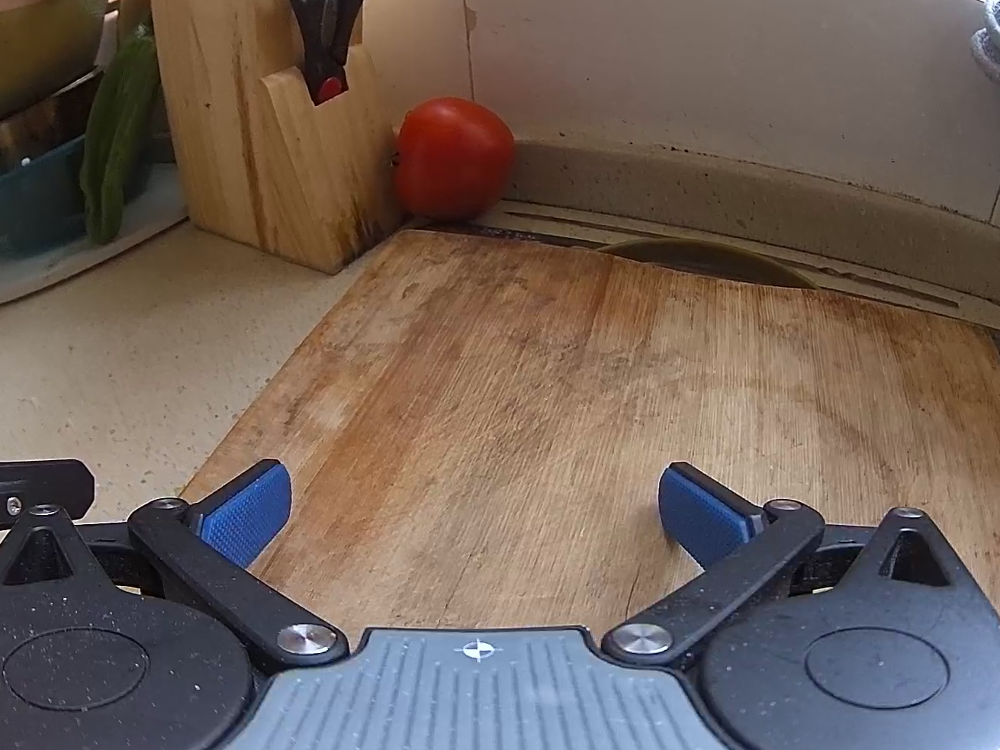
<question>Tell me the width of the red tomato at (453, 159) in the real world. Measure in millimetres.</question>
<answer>approximately 71 millimetres</answer>
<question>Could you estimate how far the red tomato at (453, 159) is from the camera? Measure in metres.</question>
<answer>approximately 0.316 metres</answer>
